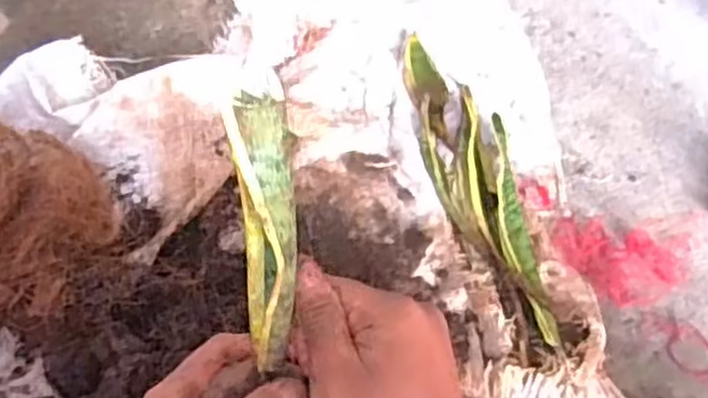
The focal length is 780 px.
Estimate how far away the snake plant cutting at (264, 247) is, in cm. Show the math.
Edges: (244, 88), (280, 368)
True span ≈ 12.5 cm
Apparent span = √((280 − 244)² + (368 − 88)²) = 282 px
Distance = focal length × true span / apparent span = 780 × 12.5 / 282 = 34.6 cm
